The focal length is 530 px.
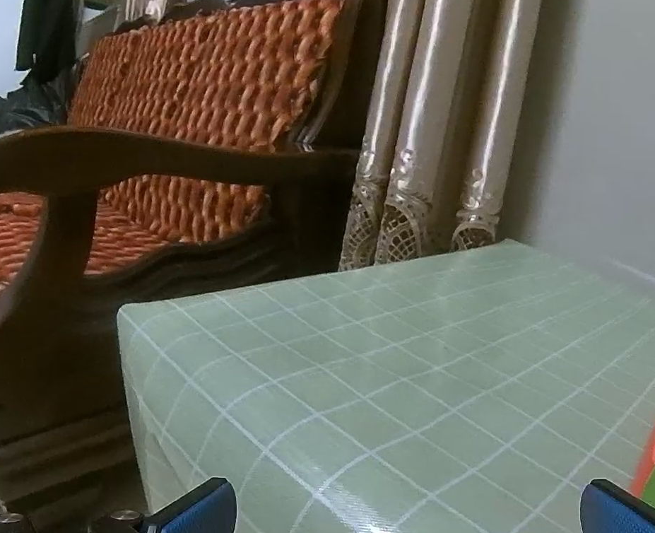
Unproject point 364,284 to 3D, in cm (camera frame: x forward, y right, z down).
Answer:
(44.0, 3.1, 1.5)

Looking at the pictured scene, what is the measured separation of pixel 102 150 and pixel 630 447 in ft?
1.86

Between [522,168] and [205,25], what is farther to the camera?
[205,25]

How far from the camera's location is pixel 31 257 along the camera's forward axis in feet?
1.87

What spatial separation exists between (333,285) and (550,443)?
224 mm

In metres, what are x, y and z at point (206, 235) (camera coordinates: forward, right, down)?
(0.940, -0.219, -0.061)

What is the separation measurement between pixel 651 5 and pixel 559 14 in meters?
0.14

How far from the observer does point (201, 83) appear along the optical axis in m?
1.08

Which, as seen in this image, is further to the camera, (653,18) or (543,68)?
(543,68)

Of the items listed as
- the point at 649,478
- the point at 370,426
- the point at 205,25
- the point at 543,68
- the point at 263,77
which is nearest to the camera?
the point at 649,478

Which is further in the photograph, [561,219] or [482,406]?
[561,219]

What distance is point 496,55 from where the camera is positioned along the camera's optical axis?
0.66 metres

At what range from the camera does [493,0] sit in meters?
0.65

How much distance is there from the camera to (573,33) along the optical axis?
0.65 m

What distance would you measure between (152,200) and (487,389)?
3.232 feet

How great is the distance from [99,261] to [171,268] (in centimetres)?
14.8

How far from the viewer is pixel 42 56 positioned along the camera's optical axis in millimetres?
1760

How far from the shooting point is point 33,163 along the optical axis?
1.634 feet

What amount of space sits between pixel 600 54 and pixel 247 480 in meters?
0.70

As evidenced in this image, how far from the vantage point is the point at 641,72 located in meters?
0.58

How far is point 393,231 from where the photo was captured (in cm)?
71.6

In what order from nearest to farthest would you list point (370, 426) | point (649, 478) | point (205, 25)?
point (649, 478)
point (370, 426)
point (205, 25)

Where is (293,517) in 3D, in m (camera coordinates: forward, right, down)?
(0.212, -0.017, 0.108)
